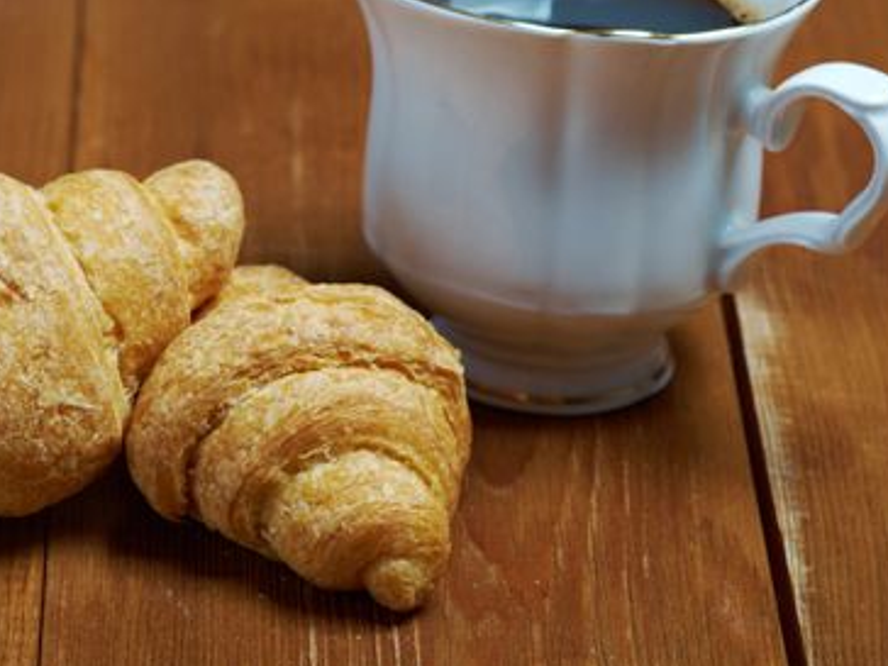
Operator: Could you tell me whether the croissant @ (311, 433) would fit into a gap 10 centimetres wide? True or false?
Robot: true
Operator: The cup base — depth? Roughly is fine. Don't use digits.
Robot: fifty-nine centimetres
Operator: Tell me the distance between the camera and the white porcelain cup. Roughly is fine. Don't use digits.
Robot: fifty-six centimetres
Operator: Estimate, in the real 3D scene, the distance from the white porcelain cup @ (586, 118) to the cup base @ (562, 374). Roughly is fine. Don't use digits.
Robot: five centimetres
